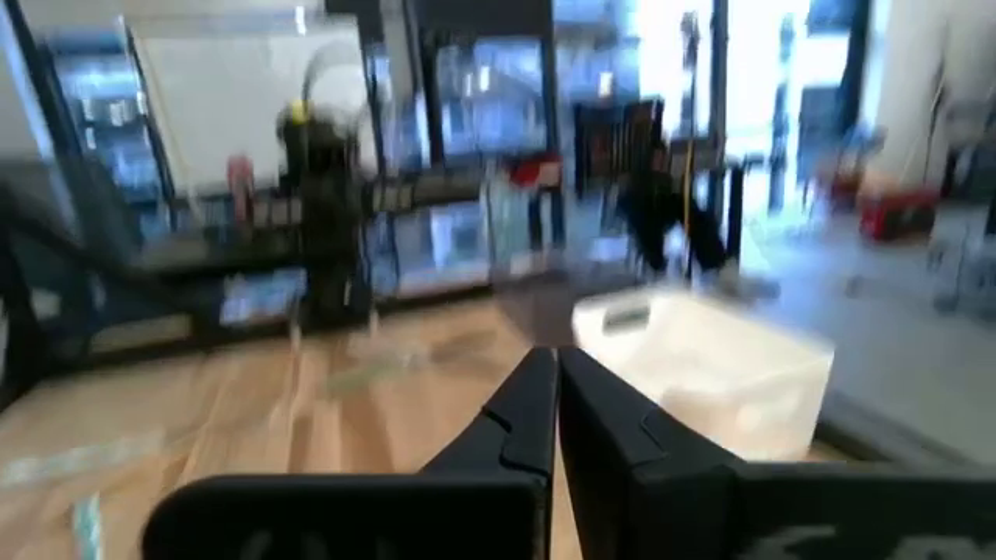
Question: left/right distance from the fingertips to the white bin at [676, 325]
In cm, please. Reply in plain English.
Answer: Probably 16.3 centimeters to the right.

Question: how far is the white bin at [676, 325] in front of gripper along the direction its pointing
In cm, please. Reply in plain English.
Answer: Around 38.0 centimeters forward.

